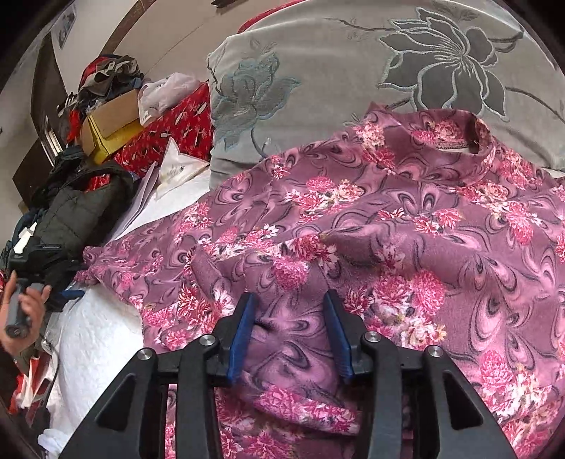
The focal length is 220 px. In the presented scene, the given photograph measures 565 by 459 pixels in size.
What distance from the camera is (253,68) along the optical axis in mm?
214

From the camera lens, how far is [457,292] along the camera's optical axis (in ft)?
0.269

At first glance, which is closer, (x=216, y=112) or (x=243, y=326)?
(x=243, y=326)

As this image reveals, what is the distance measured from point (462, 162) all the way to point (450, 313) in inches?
5.18

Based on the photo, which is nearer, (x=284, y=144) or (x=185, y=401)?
(x=185, y=401)

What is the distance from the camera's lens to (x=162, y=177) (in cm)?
49.1

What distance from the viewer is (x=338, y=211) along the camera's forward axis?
6.16 inches

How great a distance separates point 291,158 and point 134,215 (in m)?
0.412

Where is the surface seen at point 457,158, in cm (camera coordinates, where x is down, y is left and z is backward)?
(-6.9, -14.4, -13.0)

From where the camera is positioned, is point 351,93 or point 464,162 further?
point 351,93

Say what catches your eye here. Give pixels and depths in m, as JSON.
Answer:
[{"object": "stand-up collar", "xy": [456, 141], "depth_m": 0.137}]

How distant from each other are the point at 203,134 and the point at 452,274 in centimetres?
50.8

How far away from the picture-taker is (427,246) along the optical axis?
0.098 meters

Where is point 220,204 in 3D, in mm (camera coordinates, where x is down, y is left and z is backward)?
(-39, 71, -231)

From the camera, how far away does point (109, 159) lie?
1.823 ft

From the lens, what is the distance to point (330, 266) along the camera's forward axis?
116 millimetres

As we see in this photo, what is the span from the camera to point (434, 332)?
0.249 ft

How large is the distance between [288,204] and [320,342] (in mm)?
123
